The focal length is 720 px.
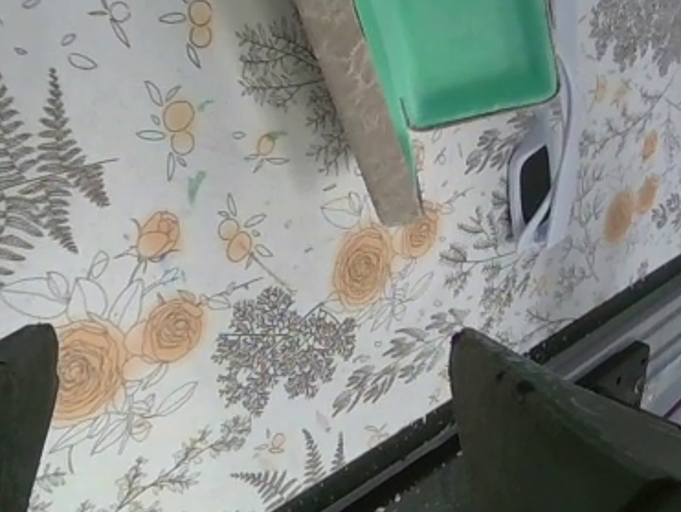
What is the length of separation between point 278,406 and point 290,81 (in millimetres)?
146

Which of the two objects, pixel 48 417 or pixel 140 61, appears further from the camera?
pixel 140 61

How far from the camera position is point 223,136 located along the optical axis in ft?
0.876

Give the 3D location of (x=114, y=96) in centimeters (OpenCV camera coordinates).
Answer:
(-7.5, -5.3, 23.1)

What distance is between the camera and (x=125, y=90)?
23.4 cm

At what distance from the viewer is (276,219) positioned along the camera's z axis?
0.297 meters

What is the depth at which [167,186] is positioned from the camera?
0.837 feet

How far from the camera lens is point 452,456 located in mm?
452

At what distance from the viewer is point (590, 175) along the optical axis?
1.580 ft

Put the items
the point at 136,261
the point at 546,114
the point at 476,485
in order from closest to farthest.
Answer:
the point at 476,485 < the point at 136,261 < the point at 546,114

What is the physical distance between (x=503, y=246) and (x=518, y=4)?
0.566 feet

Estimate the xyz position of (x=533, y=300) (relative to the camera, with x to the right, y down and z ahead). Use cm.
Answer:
(12.1, 2.8, 47.1)

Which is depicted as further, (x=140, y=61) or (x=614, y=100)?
(x=614, y=100)

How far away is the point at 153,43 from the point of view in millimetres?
236

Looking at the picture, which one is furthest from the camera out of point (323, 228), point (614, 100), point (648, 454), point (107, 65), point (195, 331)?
point (614, 100)

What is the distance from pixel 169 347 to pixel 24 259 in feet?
0.236

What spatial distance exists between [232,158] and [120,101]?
5.3 cm

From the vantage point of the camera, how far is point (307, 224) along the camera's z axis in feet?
1.021

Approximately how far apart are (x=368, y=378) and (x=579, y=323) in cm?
22.5

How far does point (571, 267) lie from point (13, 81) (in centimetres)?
39.0

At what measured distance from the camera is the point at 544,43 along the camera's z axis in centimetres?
29.4

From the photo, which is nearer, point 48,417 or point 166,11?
point 48,417

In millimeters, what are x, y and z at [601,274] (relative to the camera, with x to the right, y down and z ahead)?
(184, 13, 533)
